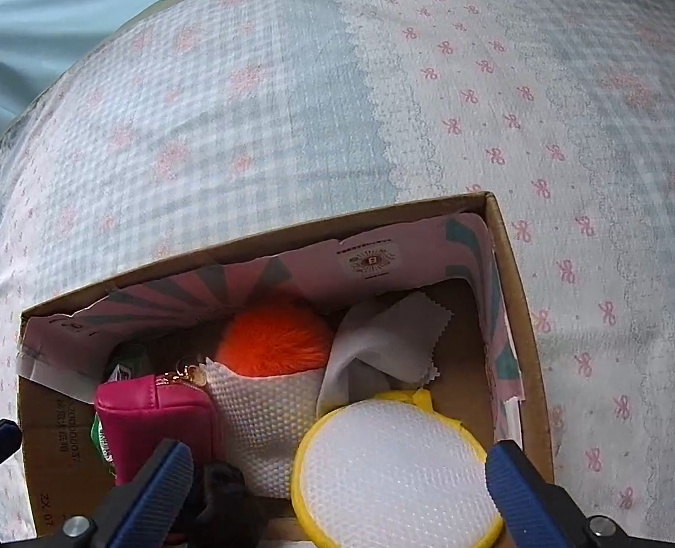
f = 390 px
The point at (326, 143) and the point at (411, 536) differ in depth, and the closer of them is the point at (411, 536).
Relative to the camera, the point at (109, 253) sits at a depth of 33.8 cm.
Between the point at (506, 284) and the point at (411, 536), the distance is 11.0 cm.
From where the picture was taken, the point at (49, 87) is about 53.5 cm away.
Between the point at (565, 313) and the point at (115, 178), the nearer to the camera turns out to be the point at (565, 313).
